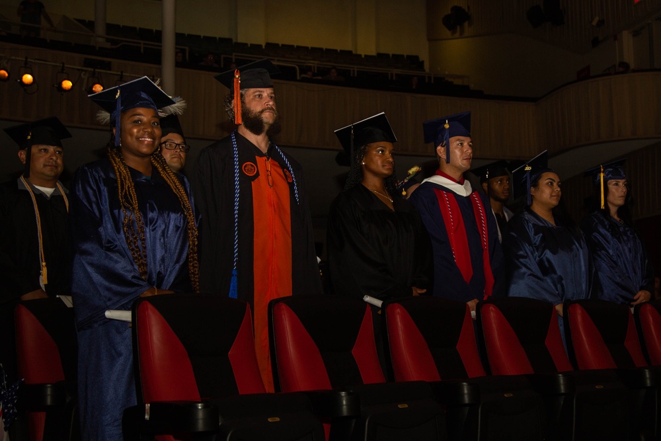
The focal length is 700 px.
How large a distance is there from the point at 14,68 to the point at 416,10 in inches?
411

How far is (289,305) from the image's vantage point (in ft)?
7.98

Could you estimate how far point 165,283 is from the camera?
274cm

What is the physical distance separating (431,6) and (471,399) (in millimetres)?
15438

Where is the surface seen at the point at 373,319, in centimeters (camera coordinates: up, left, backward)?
(-46, -20, -325)

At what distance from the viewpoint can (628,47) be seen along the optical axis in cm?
1141

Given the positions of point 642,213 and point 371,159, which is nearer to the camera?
point 371,159

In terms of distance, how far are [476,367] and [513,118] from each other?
8911mm

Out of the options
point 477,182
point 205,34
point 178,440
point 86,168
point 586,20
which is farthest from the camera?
point 205,34

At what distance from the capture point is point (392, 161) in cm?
387

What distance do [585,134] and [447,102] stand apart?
214cm

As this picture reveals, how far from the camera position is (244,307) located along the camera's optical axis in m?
2.40

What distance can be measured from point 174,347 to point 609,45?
1161cm

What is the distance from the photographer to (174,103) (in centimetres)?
326

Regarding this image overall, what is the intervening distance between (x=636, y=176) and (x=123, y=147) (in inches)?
372

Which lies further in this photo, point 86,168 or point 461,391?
point 86,168

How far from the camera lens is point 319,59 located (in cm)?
1477

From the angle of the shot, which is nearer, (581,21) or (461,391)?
(461,391)

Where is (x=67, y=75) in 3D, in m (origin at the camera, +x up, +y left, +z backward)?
(1.88, 3.40, -9.00)

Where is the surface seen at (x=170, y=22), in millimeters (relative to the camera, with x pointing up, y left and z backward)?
(2404, 1936, -8438)

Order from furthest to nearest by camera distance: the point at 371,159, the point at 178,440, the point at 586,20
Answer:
the point at 586,20 > the point at 371,159 > the point at 178,440

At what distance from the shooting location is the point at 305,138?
10.2 m

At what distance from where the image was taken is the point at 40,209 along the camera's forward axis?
156 inches
